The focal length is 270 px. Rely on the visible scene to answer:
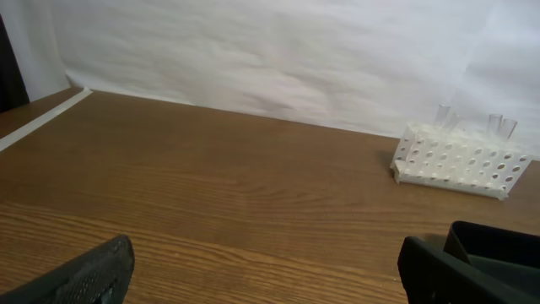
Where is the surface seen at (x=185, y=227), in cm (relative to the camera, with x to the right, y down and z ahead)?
(-9.6, 9.1, 33.2)

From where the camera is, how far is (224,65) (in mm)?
605

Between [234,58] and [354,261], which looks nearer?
[354,261]

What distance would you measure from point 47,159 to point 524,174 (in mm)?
859

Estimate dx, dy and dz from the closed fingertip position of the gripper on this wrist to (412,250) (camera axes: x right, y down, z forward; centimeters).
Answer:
(4.7, -0.5, -1.0)

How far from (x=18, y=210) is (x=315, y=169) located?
416 mm

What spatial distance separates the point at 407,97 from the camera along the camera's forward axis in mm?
576

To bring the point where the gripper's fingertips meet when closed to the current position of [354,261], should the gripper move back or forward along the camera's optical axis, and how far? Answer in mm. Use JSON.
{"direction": "forward", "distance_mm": 218}

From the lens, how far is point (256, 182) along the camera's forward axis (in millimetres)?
424

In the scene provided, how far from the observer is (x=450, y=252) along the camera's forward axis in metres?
0.314

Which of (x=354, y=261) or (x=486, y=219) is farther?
(x=486, y=219)

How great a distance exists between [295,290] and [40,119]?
22.41 inches

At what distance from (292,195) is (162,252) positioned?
0.193 meters

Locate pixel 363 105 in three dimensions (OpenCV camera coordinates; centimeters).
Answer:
(21.7, -10.2, 59.8)

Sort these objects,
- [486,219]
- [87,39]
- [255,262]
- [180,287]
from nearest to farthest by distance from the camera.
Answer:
[180,287] < [255,262] < [486,219] < [87,39]

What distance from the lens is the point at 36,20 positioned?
60.6 cm

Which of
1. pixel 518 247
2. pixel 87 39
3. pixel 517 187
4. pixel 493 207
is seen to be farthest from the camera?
pixel 87 39

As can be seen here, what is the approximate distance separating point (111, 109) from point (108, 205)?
0.328 metres

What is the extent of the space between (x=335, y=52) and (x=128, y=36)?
0.456 meters

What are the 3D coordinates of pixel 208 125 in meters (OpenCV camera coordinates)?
(-0.117, -0.058, 0.582)

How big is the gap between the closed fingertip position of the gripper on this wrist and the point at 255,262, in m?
0.220

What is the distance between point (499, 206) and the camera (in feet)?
1.428

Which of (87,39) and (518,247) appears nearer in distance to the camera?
(518,247)

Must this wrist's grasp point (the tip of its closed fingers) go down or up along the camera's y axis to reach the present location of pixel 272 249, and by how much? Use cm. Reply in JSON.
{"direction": "down", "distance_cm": 7.6}

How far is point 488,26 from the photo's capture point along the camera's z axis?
19.47 inches

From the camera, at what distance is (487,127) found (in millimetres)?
577

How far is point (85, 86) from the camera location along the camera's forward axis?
2.268 ft
